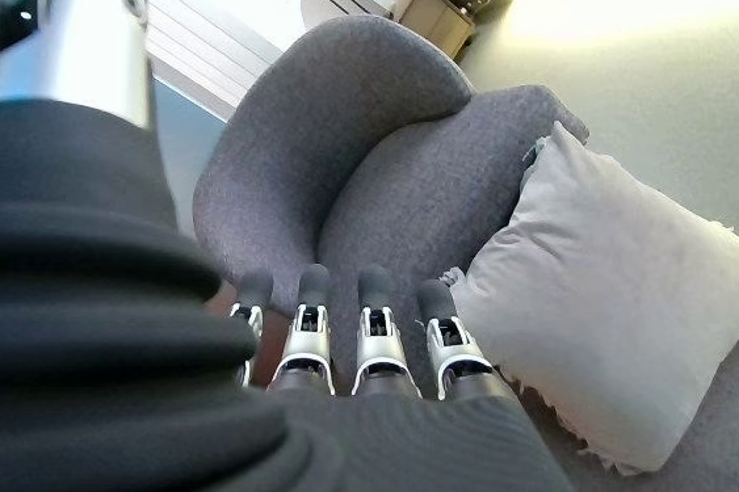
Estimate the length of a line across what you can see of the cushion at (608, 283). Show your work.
Physical size ≈ 35.7 cm
Edge pixels: (539, 393), (664, 196)
Size in the image = sqrt((664 - 539)^2 + (393 - 196)^2) = 233 px
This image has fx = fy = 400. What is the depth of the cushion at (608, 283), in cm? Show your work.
Distance = focal length * physical size / size in the image = 400 * 35.7 / 233 = 61.3 cm
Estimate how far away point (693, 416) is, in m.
0.597
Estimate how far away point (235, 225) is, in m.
1.066
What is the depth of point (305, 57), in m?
1.156
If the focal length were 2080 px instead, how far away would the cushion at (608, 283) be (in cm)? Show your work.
Distance = focal length * physical size / size in the image = 2080 * 35.7 / 233 = 318.7 cm
